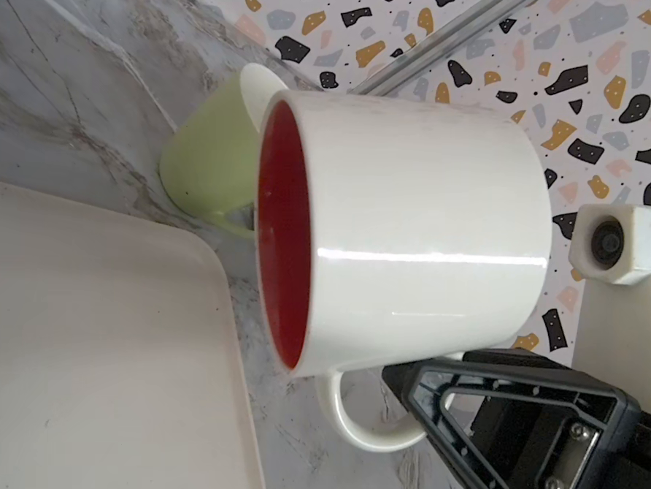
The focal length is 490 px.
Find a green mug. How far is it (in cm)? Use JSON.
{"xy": [205, 160], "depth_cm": 35.1}
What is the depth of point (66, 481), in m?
0.246
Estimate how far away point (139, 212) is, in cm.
35.1
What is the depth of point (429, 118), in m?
0.147
